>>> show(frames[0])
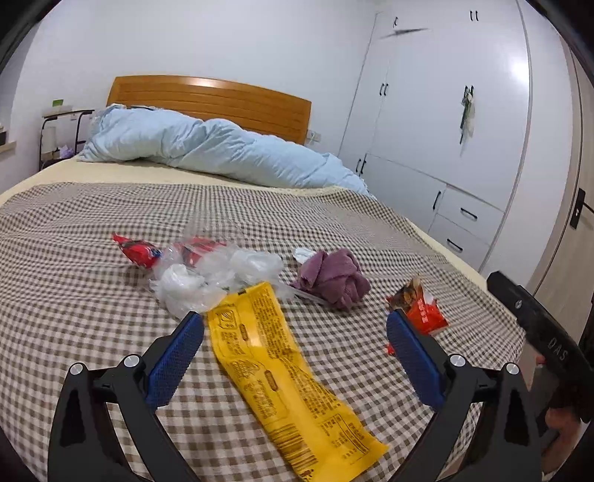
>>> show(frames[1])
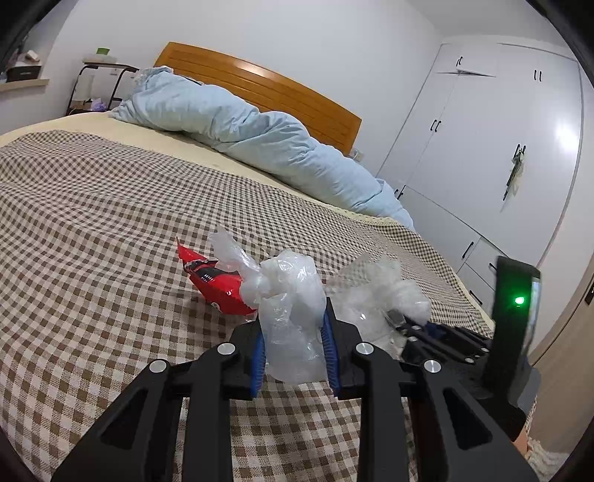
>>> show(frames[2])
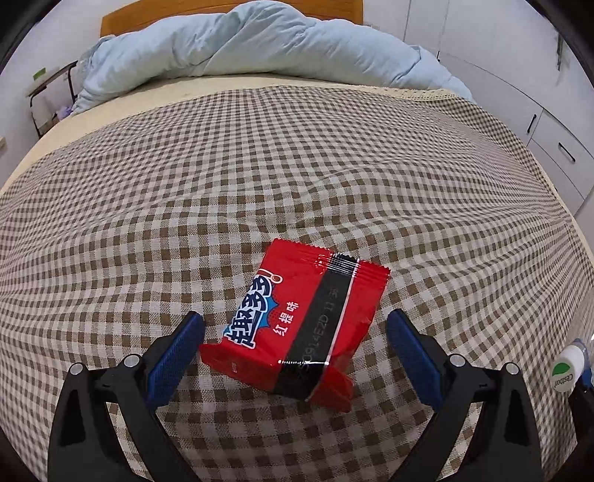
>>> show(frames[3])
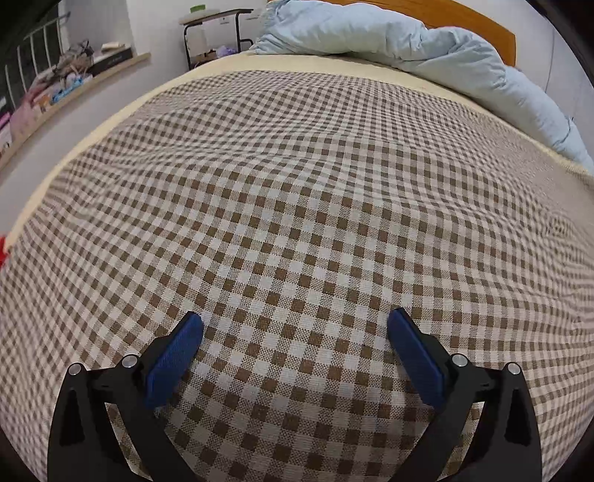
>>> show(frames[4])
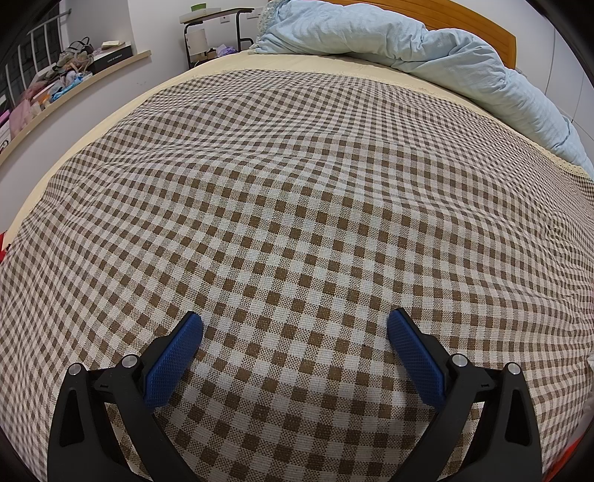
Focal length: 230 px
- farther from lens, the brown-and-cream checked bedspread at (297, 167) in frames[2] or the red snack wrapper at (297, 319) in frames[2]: The brown-and-cream checked bedspread.
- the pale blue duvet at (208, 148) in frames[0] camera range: 77 centimetres.
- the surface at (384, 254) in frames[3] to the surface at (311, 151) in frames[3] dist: 11 centimetres.
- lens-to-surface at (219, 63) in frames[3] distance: 62 centimetres.
